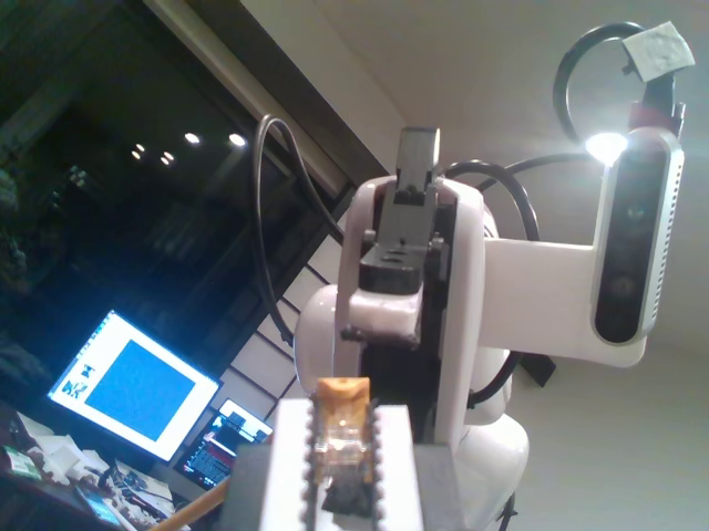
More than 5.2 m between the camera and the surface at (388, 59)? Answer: No.
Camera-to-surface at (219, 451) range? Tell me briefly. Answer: Depth: 2.11 m.
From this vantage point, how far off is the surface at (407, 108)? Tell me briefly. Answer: That's 2.29 m.
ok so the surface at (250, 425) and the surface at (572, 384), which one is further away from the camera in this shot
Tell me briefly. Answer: The surface at (572, 384) is deeper.
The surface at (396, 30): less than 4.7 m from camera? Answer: Yes.
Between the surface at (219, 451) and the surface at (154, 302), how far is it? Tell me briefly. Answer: Estimated: 0.60 m.
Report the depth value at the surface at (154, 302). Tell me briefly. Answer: Looks like 2.38 m.
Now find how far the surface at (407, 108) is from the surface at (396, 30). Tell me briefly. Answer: That's roughly 0.35 m.
